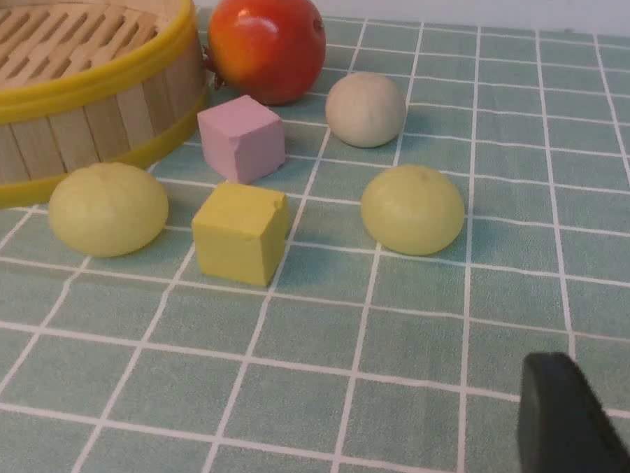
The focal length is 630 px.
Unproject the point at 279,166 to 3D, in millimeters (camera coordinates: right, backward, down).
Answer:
(-22, -394, -43)

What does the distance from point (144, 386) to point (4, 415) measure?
56mm

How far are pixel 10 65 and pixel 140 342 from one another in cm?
24.5

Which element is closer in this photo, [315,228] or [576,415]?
[576,415]

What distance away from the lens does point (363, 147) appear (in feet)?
1.342

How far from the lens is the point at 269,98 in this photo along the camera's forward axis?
1.413 ft

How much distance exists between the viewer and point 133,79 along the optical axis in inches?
14.14

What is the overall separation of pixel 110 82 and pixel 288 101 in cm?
12.9

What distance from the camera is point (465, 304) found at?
30.7 cm

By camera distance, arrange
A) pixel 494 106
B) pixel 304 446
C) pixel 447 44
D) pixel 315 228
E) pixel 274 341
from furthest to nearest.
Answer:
pixel 447 44 > pixel 494 106 > pixel 315 228 > pixel 274 341 > pixel 304 446

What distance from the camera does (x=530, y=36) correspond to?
524mm

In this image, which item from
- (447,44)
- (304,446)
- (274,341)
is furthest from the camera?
(447,44)

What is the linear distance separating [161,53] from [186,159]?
0.210 ft

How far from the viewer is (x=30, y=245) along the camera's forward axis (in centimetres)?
34.6

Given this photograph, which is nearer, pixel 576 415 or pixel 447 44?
pixel 576 415

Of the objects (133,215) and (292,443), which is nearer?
(292,443)

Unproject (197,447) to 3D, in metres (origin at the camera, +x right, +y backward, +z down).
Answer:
(-0.047, -0.255, 0.084)

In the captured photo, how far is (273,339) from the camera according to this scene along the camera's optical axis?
0.294 meters

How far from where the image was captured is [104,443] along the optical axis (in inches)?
10.15

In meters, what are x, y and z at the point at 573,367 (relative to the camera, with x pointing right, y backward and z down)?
(0.045, -0.107, 0.023)

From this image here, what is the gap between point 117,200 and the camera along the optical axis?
0.319 metres

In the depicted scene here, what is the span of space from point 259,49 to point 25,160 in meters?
0.150

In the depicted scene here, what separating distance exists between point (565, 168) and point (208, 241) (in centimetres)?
22.6
